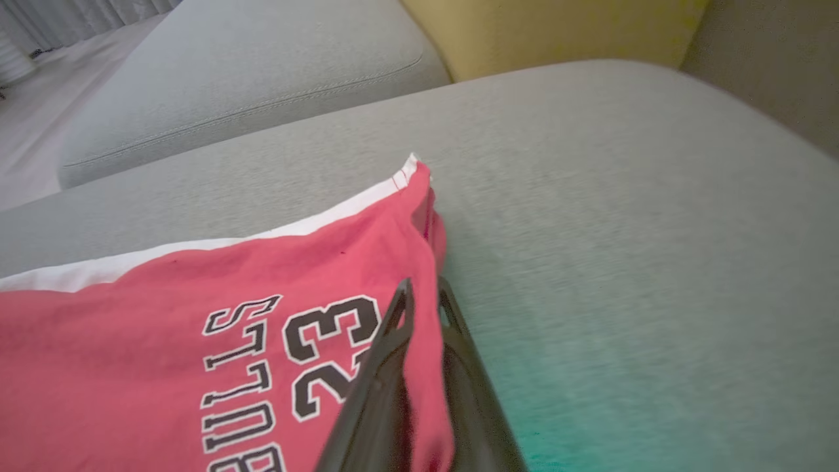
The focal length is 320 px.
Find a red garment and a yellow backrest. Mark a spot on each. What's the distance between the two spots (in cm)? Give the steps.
Red garment: pixel (179, 369), depth ≈ 11.4 cm
Yellow backrest: pixel (496, 37), depth ≈ 36.7 cm
Offset in the image plane ≈ 34.5 cm
Depth offset = 36.7 - 11.4 = 25.3 cm
Total distance = √(offset in the image plane² + depth offset²) = √(34.5² + 25.3²) = 42.8 cm
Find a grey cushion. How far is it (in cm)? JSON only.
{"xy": [246, 66], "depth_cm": 42.6}
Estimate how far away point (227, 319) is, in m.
0.12
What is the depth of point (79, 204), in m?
0.23
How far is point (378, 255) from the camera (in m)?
0.12
